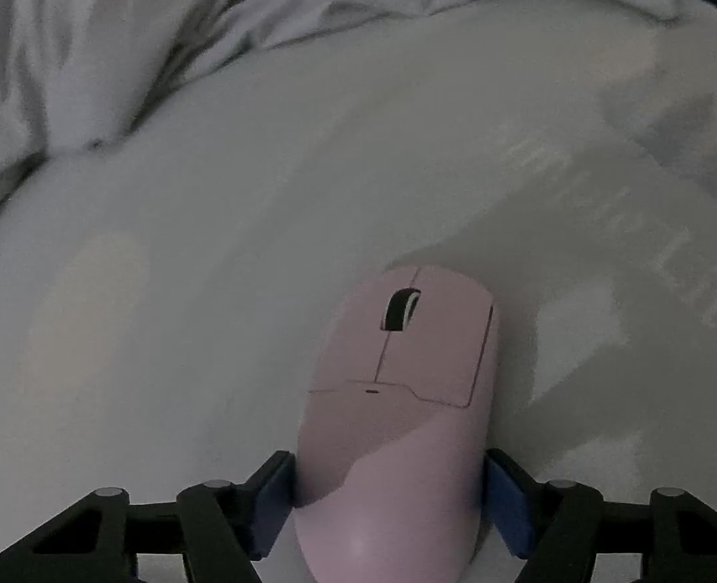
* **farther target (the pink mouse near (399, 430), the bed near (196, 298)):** bed
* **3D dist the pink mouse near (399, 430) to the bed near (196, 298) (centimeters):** 13
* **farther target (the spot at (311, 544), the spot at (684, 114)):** spot at (684, 114)
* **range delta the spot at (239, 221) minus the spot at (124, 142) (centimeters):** -9
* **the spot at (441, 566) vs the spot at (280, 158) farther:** spot at (280, 158)
